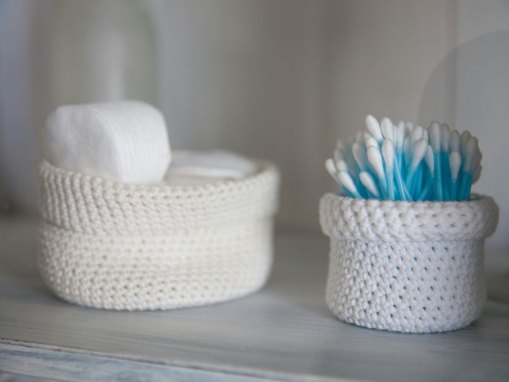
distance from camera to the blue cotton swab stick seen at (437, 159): 34.9 cm
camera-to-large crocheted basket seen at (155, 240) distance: 38.3 cm
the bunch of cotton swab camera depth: 35.1 cm
